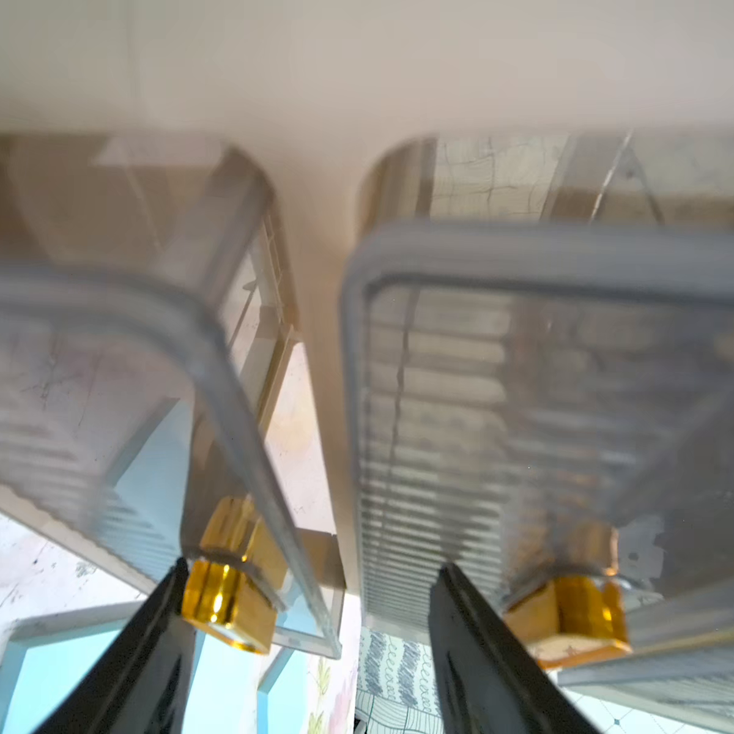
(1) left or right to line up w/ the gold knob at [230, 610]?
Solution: I'm going with left.
